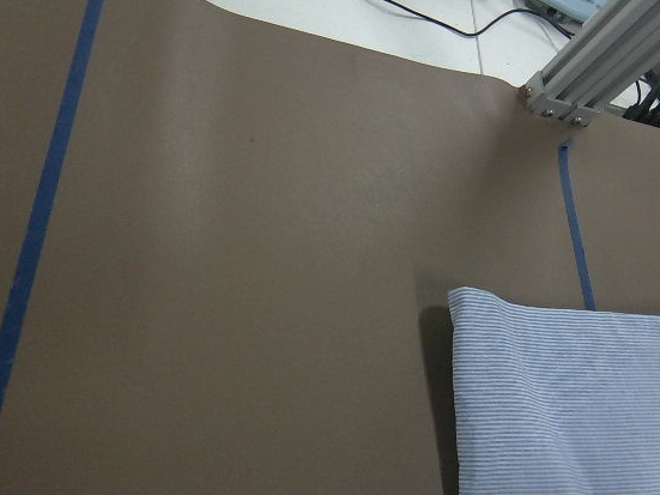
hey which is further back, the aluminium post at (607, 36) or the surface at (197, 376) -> the aluminium post at (607, 36)
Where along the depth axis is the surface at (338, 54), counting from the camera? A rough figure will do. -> 46 cm
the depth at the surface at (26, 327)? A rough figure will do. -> 30 cm
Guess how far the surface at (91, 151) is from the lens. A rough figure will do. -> 36 cm
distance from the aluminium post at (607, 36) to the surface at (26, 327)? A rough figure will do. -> 44 cm
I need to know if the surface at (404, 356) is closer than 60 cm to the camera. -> yes
